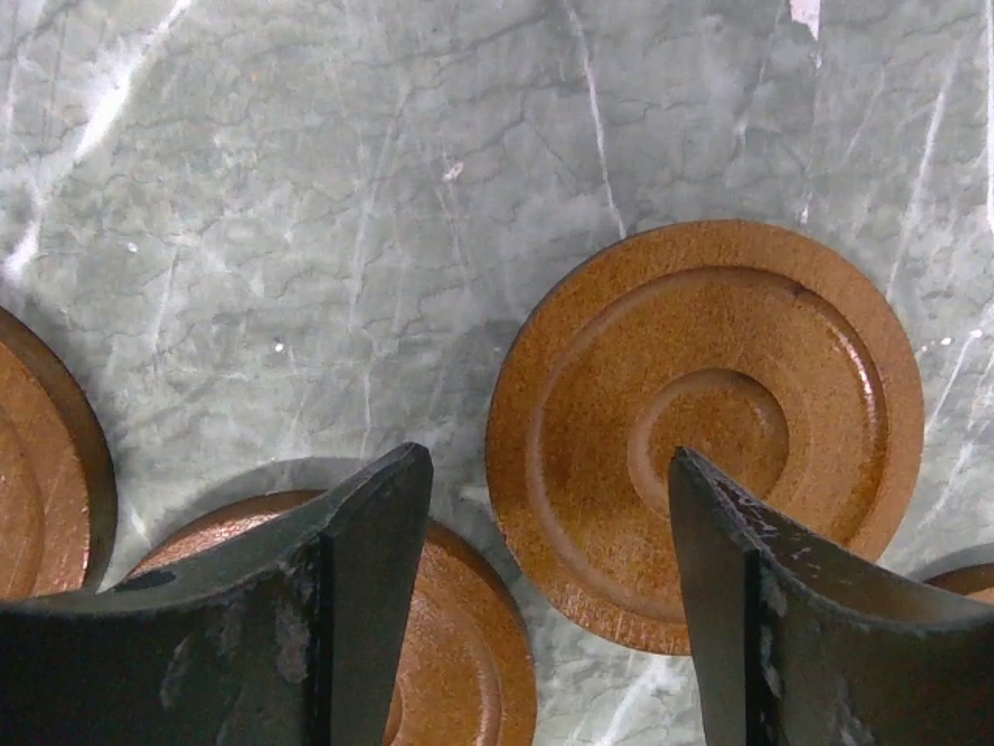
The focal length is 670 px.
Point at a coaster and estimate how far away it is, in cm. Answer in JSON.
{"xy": [715, 342], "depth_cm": 16.0}
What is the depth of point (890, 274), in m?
0.17
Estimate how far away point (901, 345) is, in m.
0.16
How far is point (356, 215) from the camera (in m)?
0.15
